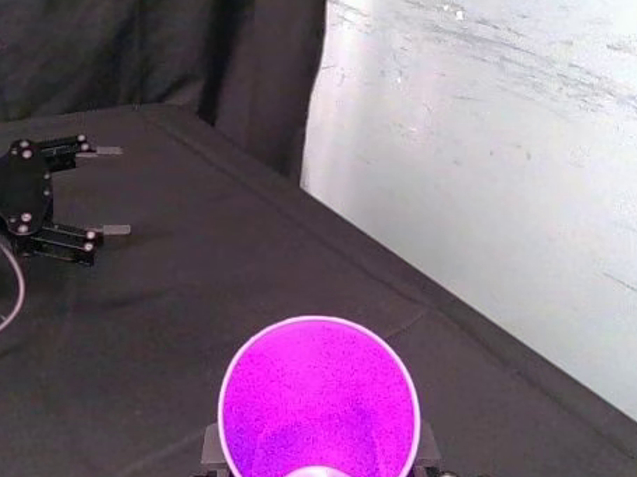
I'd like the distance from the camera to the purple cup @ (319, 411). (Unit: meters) 0.186
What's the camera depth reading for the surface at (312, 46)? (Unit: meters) 0.831
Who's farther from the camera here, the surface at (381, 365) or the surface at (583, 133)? surface at (583, 133)
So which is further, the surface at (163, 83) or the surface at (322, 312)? surface at (163, 83)
